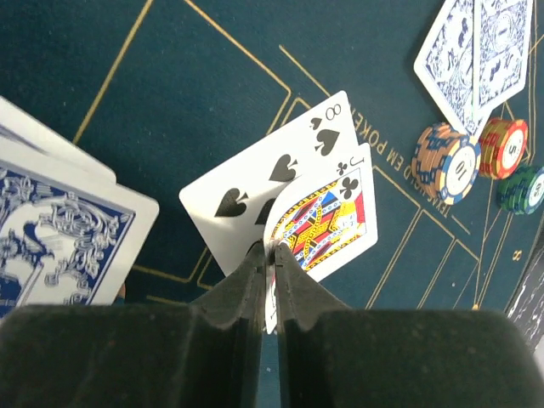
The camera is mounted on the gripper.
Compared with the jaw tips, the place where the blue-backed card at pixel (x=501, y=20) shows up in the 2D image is higher.
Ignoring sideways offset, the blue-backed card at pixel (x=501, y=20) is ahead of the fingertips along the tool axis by 13 centimetres.
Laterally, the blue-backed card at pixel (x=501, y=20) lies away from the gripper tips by 14 centimetres to the right.
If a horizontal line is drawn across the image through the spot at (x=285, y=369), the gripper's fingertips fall above it.
